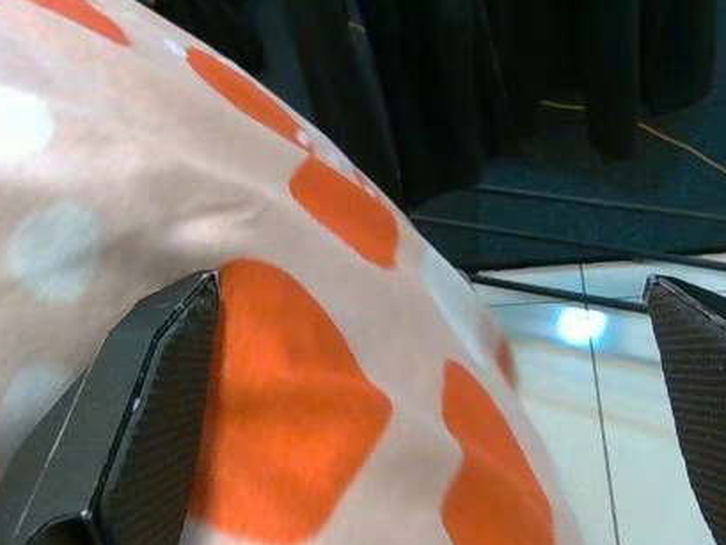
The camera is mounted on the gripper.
Relative to the camera, the spot at x=128, y=112 sits at a depth of 13.6 cm.
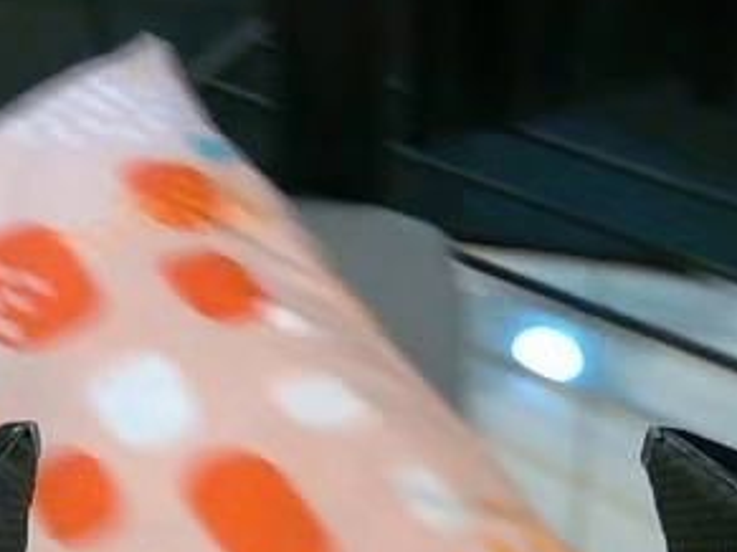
Relative to the camera, the pillow at pixel x=208, y=538 sits at a depth of 38.4 cm.
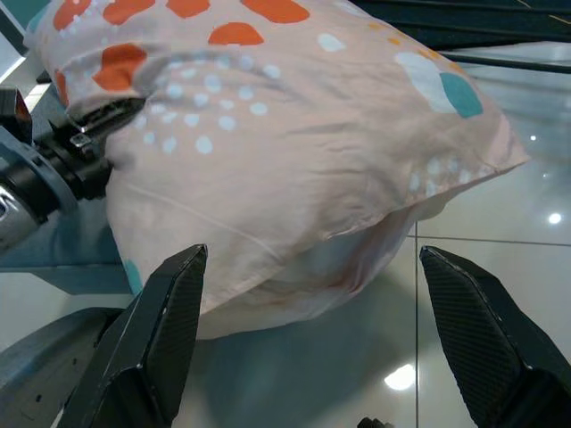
Relative to the camera, the spot at x=202, y=191 sits at a depth of 24.7 cm.
